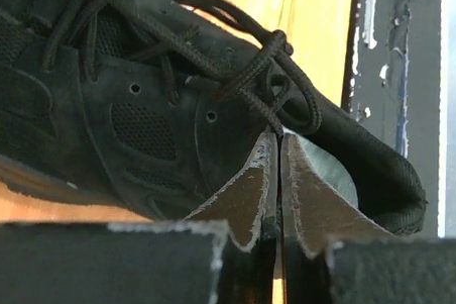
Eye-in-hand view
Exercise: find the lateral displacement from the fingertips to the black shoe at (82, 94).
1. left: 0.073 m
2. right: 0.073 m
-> 1.
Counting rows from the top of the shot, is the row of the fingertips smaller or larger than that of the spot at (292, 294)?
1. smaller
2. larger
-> 1.
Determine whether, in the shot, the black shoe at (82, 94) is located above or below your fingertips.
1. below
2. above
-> 2.
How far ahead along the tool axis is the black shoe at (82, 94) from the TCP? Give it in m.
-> 0.019 m
